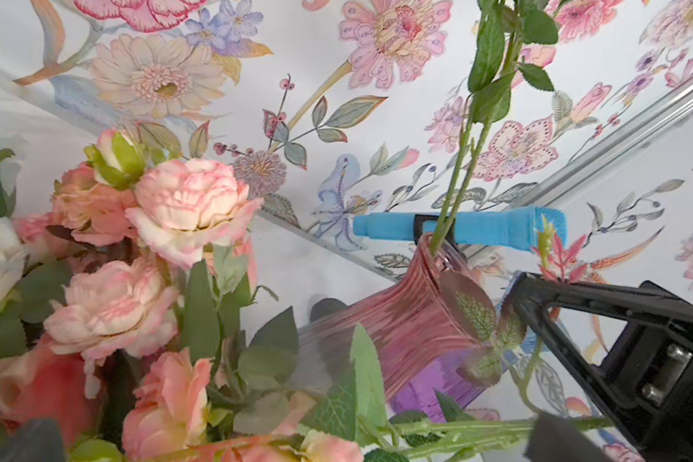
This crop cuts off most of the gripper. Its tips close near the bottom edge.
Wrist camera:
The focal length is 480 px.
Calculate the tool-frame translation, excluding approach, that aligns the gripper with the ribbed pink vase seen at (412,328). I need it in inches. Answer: 3.5 in right / 7.1 in down
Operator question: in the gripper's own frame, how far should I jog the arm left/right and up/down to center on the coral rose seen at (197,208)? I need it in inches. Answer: 2.2 in left / 2.1 in down
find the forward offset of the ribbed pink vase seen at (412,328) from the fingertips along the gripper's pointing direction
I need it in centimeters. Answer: 22.0 cm
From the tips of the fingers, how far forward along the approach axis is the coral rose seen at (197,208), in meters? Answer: 0.173 m
